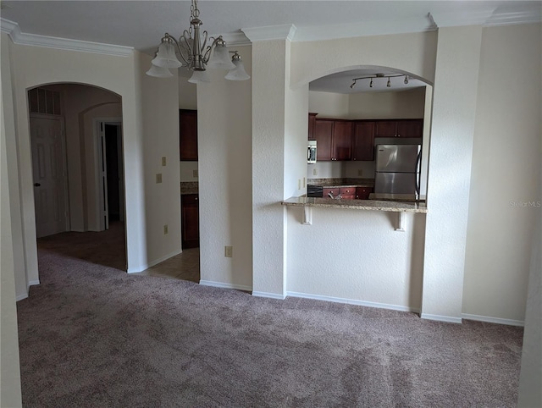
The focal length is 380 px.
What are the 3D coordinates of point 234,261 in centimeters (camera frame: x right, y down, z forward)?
(-39, 61, 396)

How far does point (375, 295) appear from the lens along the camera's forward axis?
351 centimetres

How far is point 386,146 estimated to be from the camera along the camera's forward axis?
6.47 meters

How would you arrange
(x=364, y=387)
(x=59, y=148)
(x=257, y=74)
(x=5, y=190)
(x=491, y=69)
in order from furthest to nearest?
(x=59, y=148), (x=257, y=74), (x=491, y=69), (x=364, y=387), (x=5, y=190)

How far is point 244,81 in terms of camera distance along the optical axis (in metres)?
3.67

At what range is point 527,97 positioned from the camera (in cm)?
298

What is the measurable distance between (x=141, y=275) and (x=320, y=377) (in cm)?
269

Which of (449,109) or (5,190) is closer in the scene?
(5,190)

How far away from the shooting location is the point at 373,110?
7.01 meters

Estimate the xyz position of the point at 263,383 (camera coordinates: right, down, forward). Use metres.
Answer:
(-0.04, 1.12, 2.35)

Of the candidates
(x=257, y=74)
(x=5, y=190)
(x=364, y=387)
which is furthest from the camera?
(x=257, y=74)

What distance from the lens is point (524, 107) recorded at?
2.99 metres

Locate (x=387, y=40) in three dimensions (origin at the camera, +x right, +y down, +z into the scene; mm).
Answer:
(1002, -1410, 3244)

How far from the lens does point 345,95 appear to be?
23.3 feet

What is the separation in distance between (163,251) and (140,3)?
305 centimetres

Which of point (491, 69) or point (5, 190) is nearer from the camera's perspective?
point (5, 190)

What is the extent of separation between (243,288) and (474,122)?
2.63 metres

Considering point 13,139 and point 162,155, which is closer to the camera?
point 13,139

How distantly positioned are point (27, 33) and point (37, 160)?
120 inches

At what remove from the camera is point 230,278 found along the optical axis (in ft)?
13.1

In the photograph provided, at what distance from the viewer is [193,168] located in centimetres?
584

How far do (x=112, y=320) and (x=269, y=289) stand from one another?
145cm

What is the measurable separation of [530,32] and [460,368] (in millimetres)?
2582
